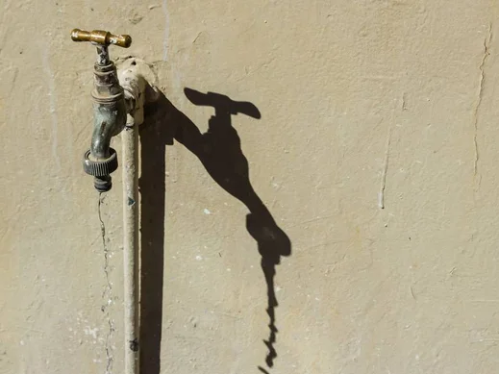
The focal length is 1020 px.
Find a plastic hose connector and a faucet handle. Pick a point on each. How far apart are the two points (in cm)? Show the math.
Plastic hose connector: pixel (100, 164), depth ≈ 101.3 cm
Faucet handle: pixel (101, 37), depth ≈ 98.7 cm
Difference in the image plane ≈ 12.3 cm
Depth difference = 101.3 − 98.7 = 2.6 cm
Straight-line distance = √(difference in the image plane² + depth difference²) = √(12.3² + 2.6²) = 12.6 cm
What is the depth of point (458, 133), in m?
1.089
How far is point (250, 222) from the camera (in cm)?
116.6
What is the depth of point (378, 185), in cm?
112.5
